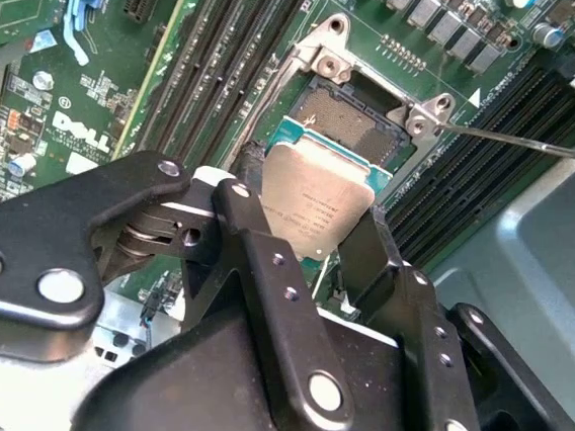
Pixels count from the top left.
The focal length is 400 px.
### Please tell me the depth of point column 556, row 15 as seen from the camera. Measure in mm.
Close to 151 millimetres.

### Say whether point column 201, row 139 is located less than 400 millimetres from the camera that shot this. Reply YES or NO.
YES

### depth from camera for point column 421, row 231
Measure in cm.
Around 20.7 centimetres.

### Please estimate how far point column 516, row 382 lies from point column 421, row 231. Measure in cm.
Roughly 11.7 centimetres.

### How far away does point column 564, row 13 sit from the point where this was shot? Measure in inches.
5.9 inches or so.

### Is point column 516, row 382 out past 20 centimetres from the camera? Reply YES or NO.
NO

